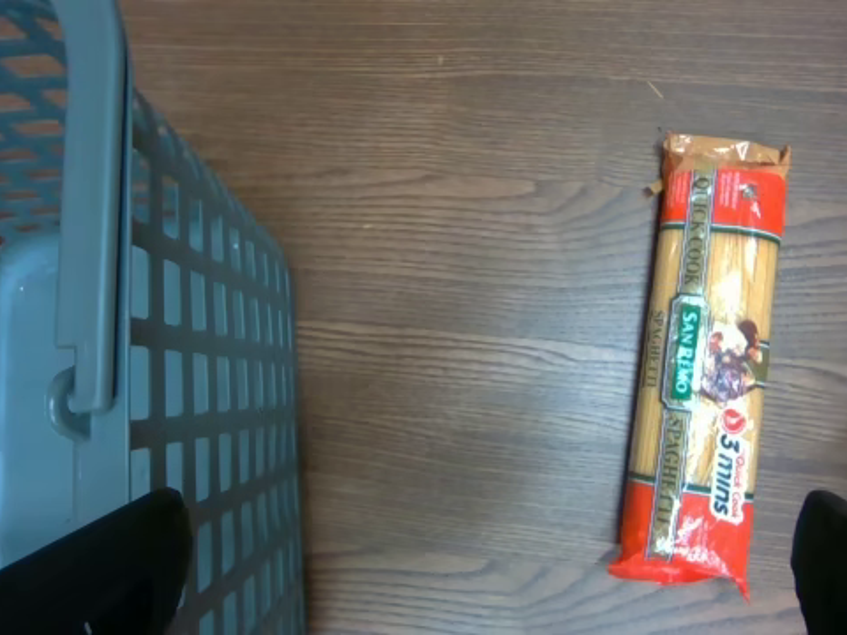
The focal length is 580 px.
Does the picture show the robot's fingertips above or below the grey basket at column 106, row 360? below
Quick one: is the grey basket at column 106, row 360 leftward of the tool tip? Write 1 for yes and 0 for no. 1
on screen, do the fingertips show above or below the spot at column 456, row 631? above
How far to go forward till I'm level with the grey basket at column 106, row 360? 7.2 cm
